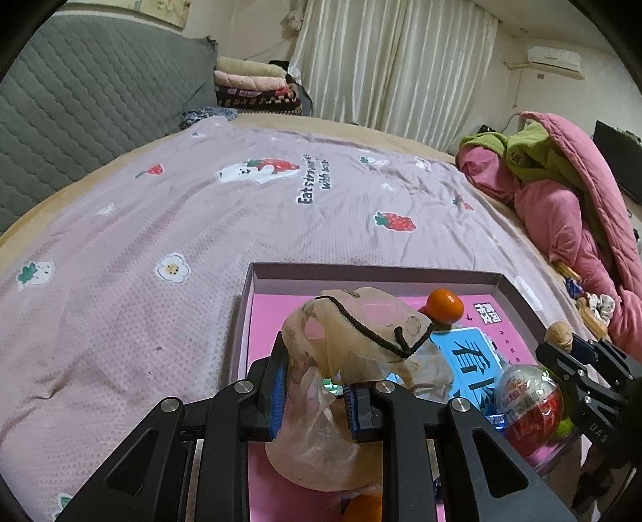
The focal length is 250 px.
How far from the camera would you say the sheer drawstring pouch seen at 358,341 is? In centimeters, please.
Answer:
About 8.3cm.
Am I right that point 376,329 is closer to the camera than point 261,77, or not? (Y/N)
Answer:
Y
How far does point 403,162 lie from the point of view of this shot? In centimeters, please.
Answer:
67.8cm or so.
